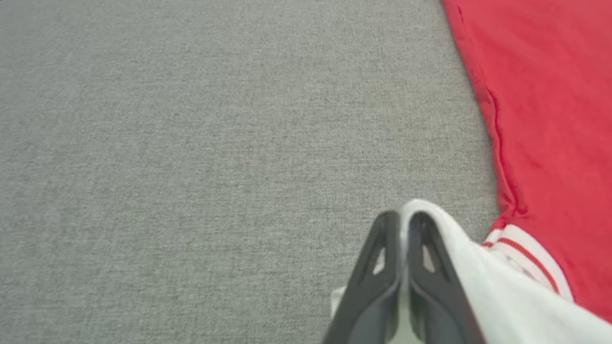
Operator: what is the distance from camera to the point at <567, 40> minus the distance to the point at <266, 241>
Answer in a sentence.
Robot: The distance from the camera to the point at <567, 40> minus the distance to the point at <266, 241> comes out to 2.4in.
Operator: Can you tell how far the point at <201, 335> is from the camera? Answer in a sentence.
Robot: The distance between the lens and the point at <201, 335> is 5.8in.
Operator: Please estimate how far the point at <201, 335> lies from the point at <266, 241>. Answer in a sentence.
Robot: Measured in 3D, the distance from the point at <201, 335> to the point at <266, 241> is 1.7in.
